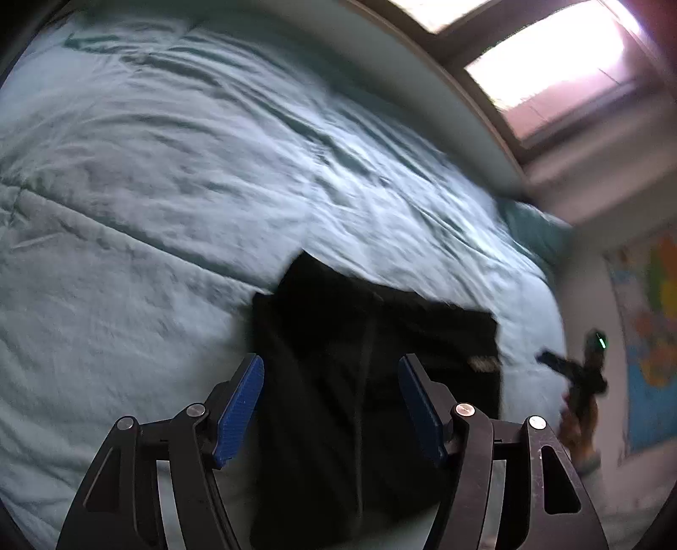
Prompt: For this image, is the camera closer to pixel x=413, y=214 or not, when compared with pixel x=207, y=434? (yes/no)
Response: no

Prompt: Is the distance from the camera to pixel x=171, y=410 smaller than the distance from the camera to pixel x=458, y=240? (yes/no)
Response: yes

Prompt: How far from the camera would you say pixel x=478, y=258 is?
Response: 65.8 cm

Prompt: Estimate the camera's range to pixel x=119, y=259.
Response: 17.3 cm

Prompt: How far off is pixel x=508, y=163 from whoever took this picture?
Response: 72.1 cm

